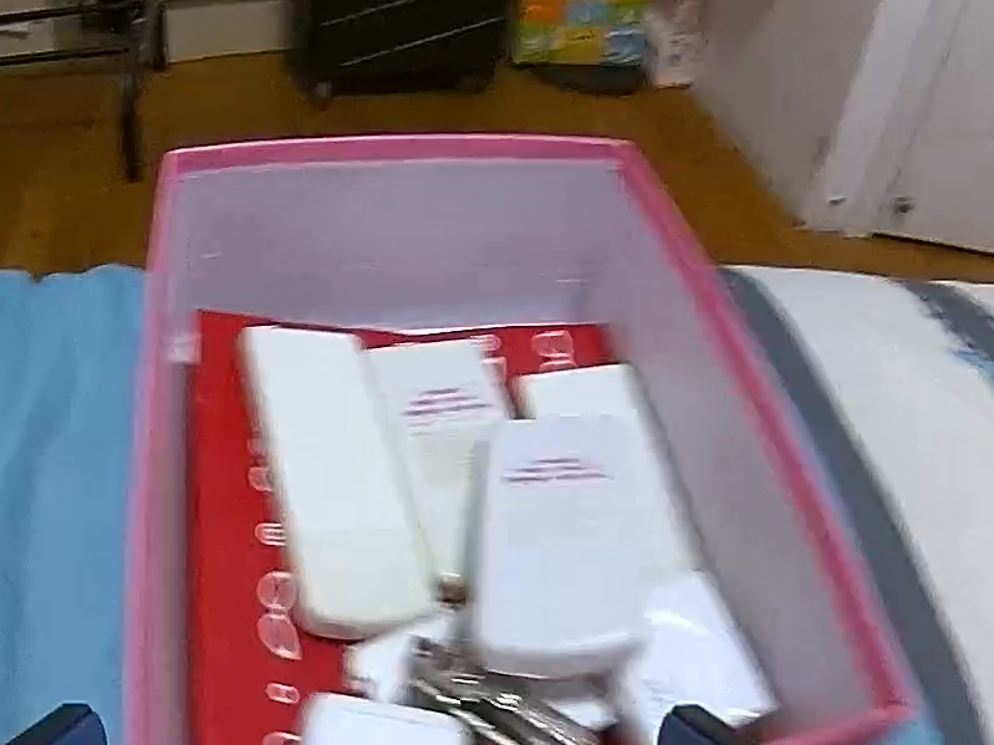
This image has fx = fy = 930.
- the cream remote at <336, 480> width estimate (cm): 5.0
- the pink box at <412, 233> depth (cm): 40.7
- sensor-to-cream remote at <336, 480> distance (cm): 34.8
